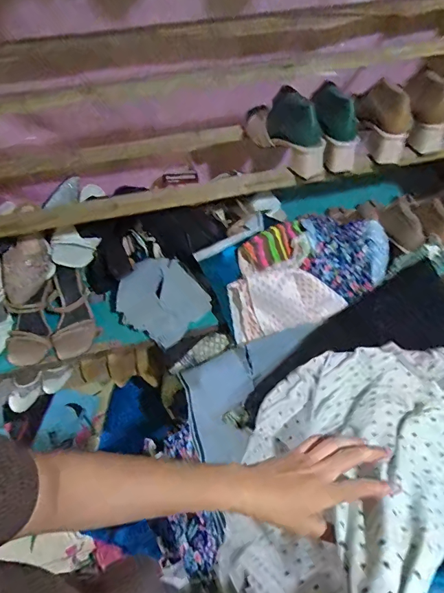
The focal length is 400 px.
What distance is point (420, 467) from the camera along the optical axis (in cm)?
51.4

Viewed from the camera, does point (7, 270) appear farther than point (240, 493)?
Yes

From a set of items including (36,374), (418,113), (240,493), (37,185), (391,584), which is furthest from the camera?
(36,374)

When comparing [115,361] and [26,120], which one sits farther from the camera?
[115,361]

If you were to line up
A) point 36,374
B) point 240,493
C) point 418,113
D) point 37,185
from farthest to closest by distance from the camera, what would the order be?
point 36,374, point 37,185, point 418,113, point 240,493

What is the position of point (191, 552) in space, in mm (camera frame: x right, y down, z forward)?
(-67, 565, 882)

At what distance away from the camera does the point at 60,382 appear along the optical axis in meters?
1.142

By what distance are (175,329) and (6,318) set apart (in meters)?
0.356

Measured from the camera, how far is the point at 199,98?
0.862 meters

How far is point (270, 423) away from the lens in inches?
27.06

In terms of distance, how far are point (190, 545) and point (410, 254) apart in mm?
806

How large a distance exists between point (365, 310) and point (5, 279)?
0.733 metres

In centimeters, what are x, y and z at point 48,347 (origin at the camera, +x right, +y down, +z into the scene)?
(-34.3, 10.1, 79.1)

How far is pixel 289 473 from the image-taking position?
0.406 meters

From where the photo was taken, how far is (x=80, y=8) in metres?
0.723

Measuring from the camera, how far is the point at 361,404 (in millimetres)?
631

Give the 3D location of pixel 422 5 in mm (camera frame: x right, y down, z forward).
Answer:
(414, -600, 827)

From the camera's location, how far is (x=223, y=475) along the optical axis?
0.401 metres

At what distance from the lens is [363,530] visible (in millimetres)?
384

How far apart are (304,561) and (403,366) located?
1.165 feet

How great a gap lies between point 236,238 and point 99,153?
0.349 m

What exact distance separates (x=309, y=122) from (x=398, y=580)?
2.103 feet

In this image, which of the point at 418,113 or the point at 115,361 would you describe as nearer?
the point at 418,113
